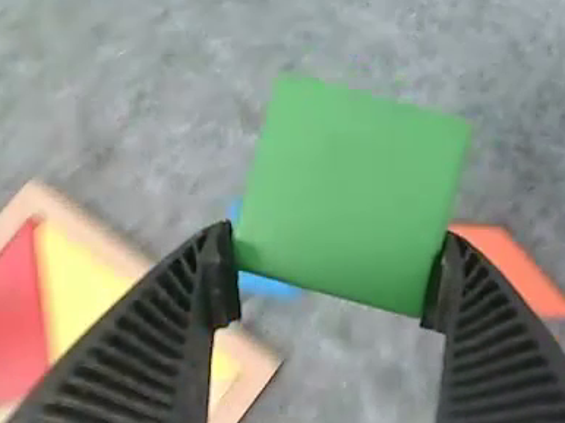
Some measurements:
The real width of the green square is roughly 3.6 centimetres.
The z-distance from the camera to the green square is 11.7 centimetres.
